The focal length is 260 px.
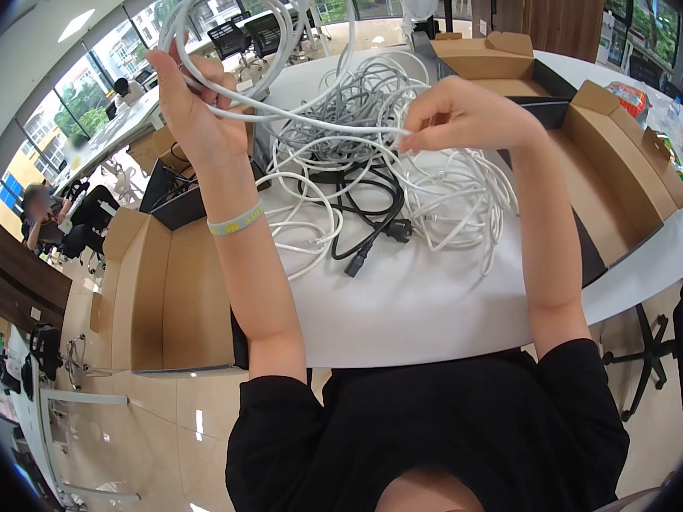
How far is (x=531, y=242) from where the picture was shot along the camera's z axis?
22.4cm

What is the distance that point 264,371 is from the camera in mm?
272

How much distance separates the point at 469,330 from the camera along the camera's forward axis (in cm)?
28.9

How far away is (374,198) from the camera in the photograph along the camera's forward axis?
0.42 m

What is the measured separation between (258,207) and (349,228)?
0.20m

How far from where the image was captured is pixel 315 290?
37.6 centimetres

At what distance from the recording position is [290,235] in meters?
0.43

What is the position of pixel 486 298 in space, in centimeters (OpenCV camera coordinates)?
(18.9, 5.9, 30.4)

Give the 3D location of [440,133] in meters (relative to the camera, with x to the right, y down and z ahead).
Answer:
(0.074, -0.090, 0.170)

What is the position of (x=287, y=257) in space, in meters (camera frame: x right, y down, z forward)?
(-0.085, 0.002, 0.407)

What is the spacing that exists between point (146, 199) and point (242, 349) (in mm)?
456

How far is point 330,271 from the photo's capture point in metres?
0.38

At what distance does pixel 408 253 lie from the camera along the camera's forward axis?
369mm

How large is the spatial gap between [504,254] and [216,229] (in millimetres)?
367

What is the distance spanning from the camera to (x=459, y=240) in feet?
1.18
